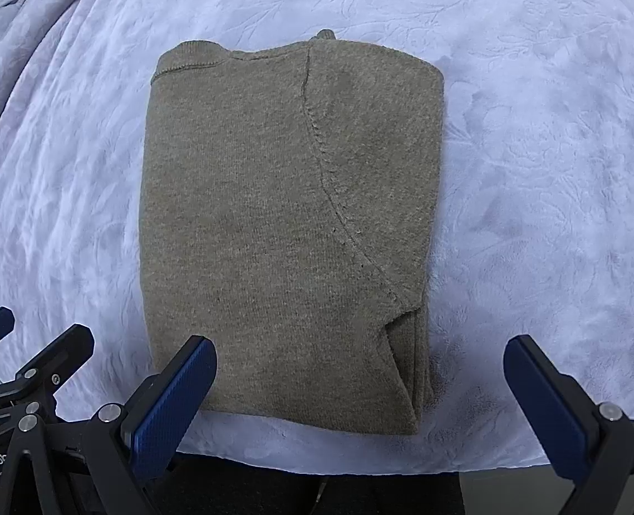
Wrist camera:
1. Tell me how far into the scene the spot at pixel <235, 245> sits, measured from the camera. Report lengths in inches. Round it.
around 8in
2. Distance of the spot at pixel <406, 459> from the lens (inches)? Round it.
around 9in
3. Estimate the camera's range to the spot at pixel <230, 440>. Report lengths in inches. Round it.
around 10in
